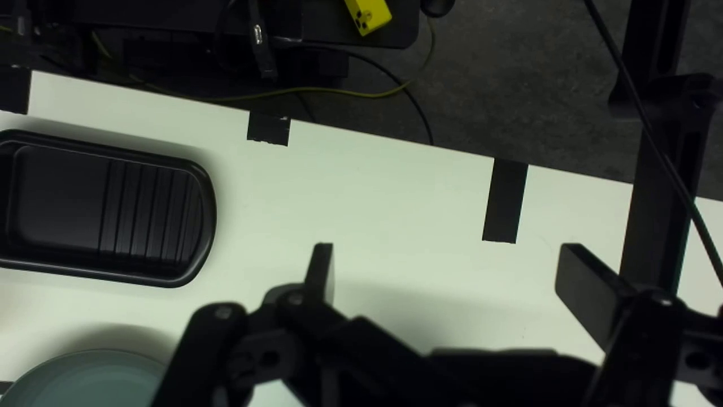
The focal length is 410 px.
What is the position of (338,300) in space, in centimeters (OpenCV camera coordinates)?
(-3.2, 12.5, 54.5)

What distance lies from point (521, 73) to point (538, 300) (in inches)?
38.73

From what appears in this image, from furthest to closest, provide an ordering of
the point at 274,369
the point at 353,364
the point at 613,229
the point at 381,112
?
the point at 381,112 → the point at 613,229 → the point at 274,369 → the point at 353,364

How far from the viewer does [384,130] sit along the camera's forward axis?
1.323 meters

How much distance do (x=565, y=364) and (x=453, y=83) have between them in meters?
1.325

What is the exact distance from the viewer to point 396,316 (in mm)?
560

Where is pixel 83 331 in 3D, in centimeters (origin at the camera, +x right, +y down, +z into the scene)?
(-34.0, 15.4, 50.5)

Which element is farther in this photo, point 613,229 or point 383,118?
point 383,118

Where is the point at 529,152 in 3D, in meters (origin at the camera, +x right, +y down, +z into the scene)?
(0.559, -0.178, 1.392)

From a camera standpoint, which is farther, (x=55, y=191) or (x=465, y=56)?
(x=465, y=56)

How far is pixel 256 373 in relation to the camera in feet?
0.373

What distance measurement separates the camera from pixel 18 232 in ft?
1.572

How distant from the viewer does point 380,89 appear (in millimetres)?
1299

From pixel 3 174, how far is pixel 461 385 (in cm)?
57.3

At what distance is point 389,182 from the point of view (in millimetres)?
534

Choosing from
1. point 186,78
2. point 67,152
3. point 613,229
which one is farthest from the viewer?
point 186,78

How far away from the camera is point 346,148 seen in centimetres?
52.1

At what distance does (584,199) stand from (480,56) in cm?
88.4

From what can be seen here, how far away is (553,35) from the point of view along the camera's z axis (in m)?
1.345

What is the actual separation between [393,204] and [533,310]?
256 millimetres

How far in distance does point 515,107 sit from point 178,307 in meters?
1.204

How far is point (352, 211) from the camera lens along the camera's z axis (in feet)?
1.744

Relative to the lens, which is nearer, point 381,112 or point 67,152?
point 67,152
